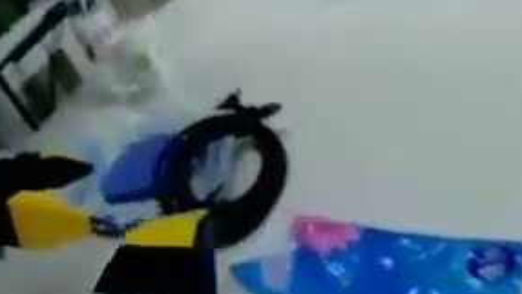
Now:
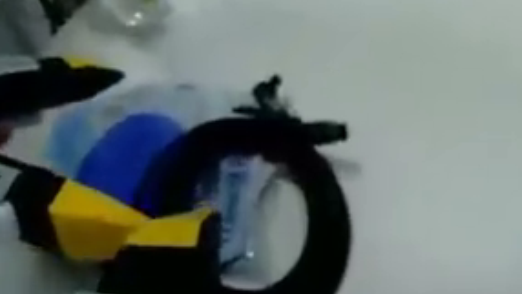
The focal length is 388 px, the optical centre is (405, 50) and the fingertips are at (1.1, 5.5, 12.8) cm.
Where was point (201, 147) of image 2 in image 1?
[192, 137]
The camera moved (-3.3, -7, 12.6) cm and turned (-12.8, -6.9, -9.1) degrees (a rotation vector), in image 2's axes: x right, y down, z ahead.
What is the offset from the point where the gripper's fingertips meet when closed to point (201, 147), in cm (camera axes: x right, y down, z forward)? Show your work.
Same point in image 1: (192, 137)
Lens distortion: large, but it has little effect on this depth
Corrected for the turn = (192, 137) rotated by (12.8, 6.9, 9.1) degrees = (248, 18)
Parallax in y = 18 - 147 = -129 px
Pixels from centre = 18 - 50 = -32 px
Depth = (focal length × move down - pixels from centre × move ahead) / parallax = (388 × (-7) - (-32) × 12.6) / (-129) = (-2716 - (-403.2)) / (-129) = -2312.8 / (-129) = 17.9 cm
Right of the camera ≈ -10.7 cm
Down from the camera ≈ 5.1 cm
From the fingertips = (right, down, depth) - fingertips = (-10.7, 5.1, 17.9) - (1.1, 5.5, 12.8) = (-11.8, -0.4, 5.1) cm
Between the fingers? no
